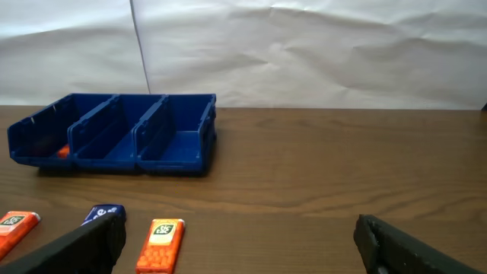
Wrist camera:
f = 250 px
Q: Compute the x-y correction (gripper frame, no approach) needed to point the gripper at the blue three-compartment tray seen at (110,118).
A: Left by 24.5cm, then down by 10.6cm
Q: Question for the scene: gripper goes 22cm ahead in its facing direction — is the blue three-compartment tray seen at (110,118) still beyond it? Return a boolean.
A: True
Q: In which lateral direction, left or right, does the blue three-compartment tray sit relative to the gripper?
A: left
